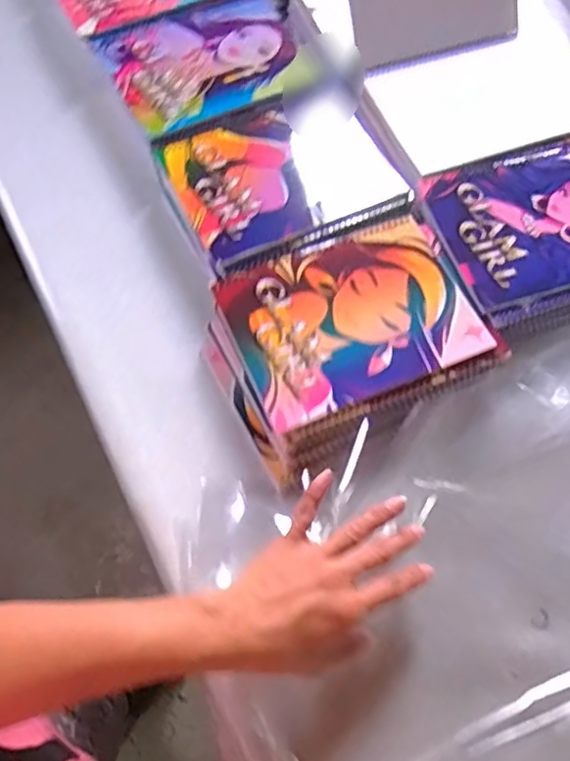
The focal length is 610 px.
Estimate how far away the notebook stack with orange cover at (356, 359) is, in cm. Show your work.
Opposite edges: (231, 402), (455, 267)
Physical size ≈ 22.5 cm
Apparent size = √((455 − 231)² + (402 − 267)²) = 262 px
Distance = focal length × physical size ÷ apparent size = 610 × 22.5 ÷ 262 = 52.4 cm
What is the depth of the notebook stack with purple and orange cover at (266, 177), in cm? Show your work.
Opposite edges: (177, 214), (373, 142)
Physical size ≈ 20.4 cm
Apparent size = √((373 − 177)² + (214 − 142)²) = 209 px
Distance = focal length × physical size ÷ apparent size = 610 × 20.4 ÷ 209 = 59.5 cm
